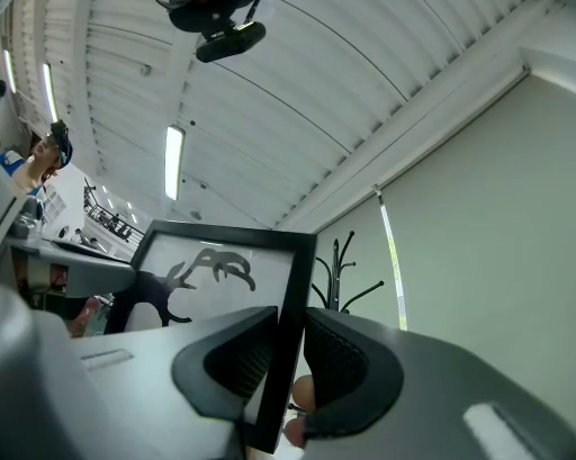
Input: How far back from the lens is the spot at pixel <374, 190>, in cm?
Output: Roughly 142.4 cm from the viewpoint.
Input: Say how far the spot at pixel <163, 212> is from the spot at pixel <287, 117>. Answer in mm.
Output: Approximately 2823 mm.
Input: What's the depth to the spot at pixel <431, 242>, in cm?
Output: Maybe 82.6 cm.
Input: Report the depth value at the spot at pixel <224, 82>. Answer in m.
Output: It's 1.159 m away.
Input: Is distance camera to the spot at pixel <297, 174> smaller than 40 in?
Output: Nope.
